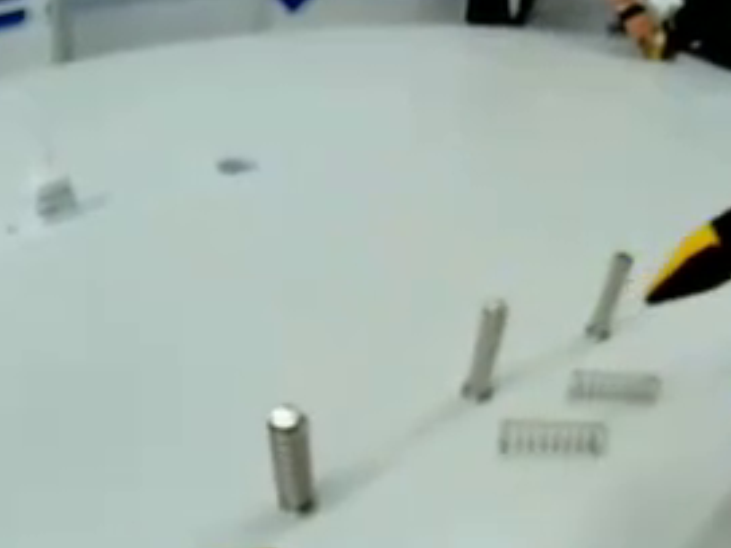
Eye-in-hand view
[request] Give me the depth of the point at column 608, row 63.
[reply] 1.136 m
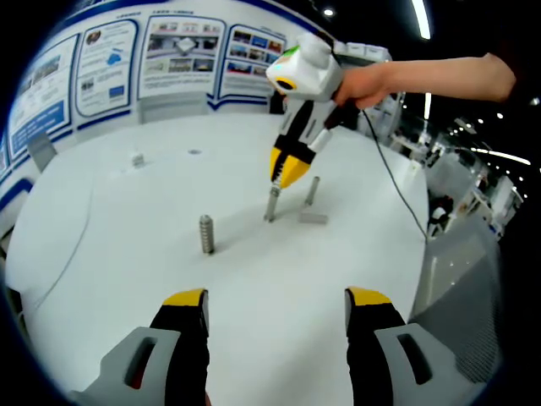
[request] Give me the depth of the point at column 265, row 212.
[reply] 0.287 m
